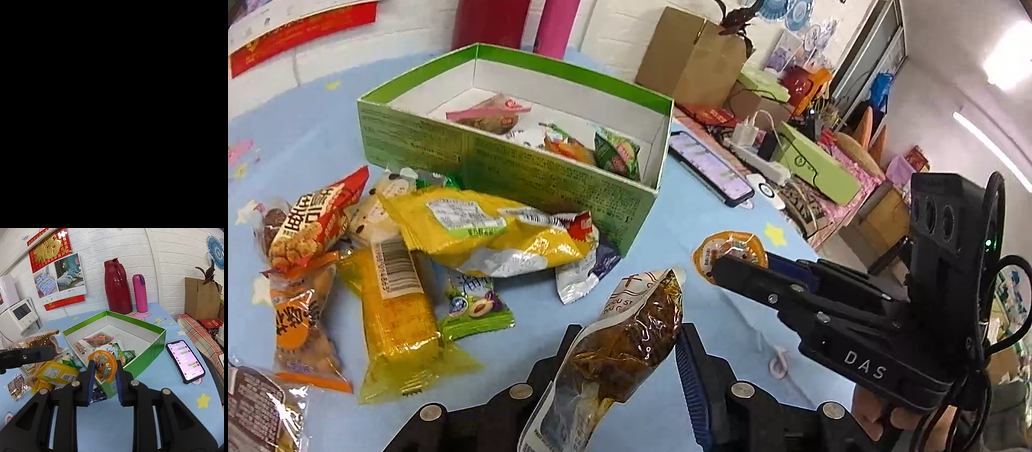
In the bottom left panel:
Tell me how far into the scene the packet near column 40, row 338 sits, measured from the camera. Use millimetres.
About 117 millimeters.
What is the true 3D distance from point column 56, row 267 to the phone near column 185, row 361? Use millimetres.
Close to 804 millimeters.
How far is the pink bottle near column 140, row 293 away from the red thermos near column 117, row 286? Use millimetres.
About 116 millimeters.
please estimate depth for the orange jelly cup near column 104, row 366
Use millimetres.
Estimated at 108 millimeters.
What's the front-to-back distance from the phone near column 185, row 361 to the red thermos near column 117, row 286, relative to the camera? Use millimetres.
Approximately 252 millimeters.
